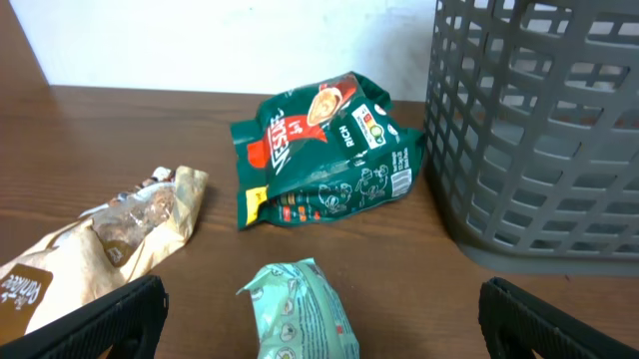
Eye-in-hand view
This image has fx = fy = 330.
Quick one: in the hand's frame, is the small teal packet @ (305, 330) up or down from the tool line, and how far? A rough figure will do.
10 centimeters down
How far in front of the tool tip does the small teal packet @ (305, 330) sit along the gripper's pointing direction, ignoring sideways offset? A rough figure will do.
7 centimeters
